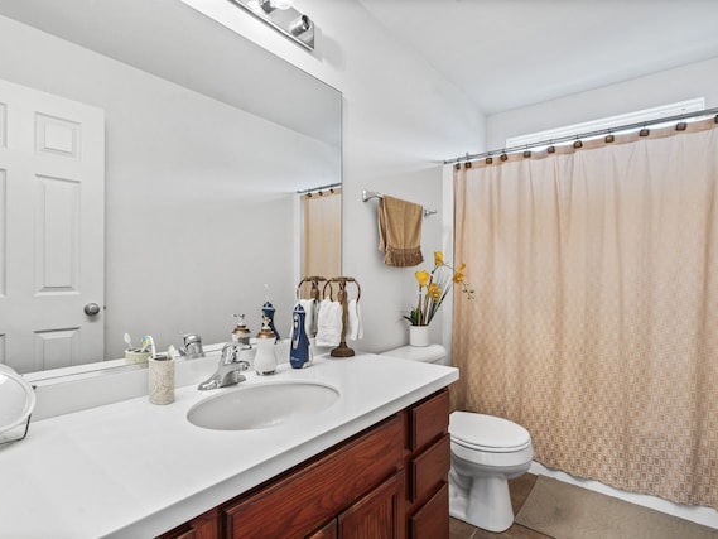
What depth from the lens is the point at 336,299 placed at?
173cm

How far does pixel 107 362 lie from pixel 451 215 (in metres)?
2.10

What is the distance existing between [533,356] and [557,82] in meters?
1.82

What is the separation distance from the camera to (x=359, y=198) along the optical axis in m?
1.89

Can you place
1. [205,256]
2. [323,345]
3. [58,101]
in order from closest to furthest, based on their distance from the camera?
[58,101]
[205,256]
[323,345]

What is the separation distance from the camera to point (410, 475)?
4.05 ft

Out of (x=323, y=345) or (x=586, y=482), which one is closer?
(x=323, y=345)

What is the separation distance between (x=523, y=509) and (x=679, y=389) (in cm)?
97

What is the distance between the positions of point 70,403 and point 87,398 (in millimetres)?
37

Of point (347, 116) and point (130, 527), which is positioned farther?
point (347, 116)

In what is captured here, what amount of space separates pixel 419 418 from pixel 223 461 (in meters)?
0.69

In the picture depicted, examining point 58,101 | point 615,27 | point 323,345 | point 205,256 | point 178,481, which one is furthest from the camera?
point 615,27

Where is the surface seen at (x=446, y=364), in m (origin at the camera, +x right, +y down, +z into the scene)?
(0.57, 0.62, 2.55)

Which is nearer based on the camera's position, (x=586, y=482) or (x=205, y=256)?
(x=205, y=256)

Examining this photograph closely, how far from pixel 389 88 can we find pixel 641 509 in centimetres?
253

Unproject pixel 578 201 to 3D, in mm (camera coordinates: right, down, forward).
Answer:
(1222, -379, 2161)

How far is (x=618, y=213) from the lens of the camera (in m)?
2.06

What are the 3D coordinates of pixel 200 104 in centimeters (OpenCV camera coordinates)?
(-51, -53, 126)

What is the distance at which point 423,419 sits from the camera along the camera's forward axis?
1.28 meters

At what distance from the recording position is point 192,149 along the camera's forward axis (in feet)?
4.06

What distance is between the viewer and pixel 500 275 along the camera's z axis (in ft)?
7.84

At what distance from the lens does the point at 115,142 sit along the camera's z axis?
3.49 ft

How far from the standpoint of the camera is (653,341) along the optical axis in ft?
6.41
